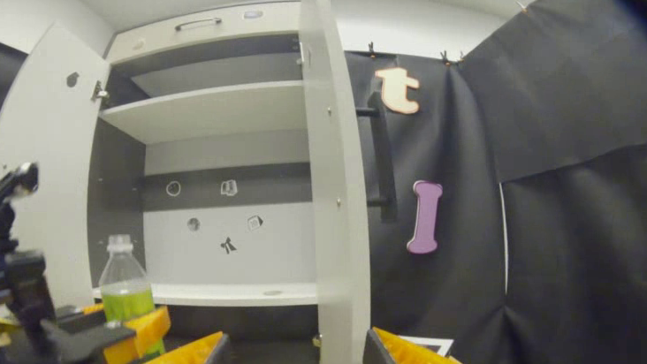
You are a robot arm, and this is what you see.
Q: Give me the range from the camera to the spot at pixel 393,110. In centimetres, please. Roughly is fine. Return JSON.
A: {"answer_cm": 112}
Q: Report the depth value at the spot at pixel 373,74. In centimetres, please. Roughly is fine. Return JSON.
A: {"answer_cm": 119}
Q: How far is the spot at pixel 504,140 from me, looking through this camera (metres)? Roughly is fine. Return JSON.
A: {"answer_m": 0.97}
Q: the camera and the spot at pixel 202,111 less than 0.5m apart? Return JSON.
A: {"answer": false}
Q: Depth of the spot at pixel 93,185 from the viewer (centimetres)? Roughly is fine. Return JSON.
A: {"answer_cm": 47}
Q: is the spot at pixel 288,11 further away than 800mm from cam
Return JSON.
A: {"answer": false}
